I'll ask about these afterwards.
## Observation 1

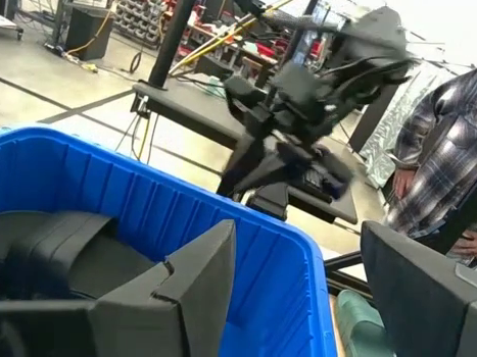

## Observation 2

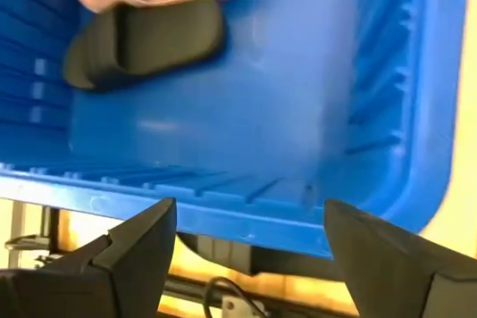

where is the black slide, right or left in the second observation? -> left
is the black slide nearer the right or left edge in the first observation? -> left
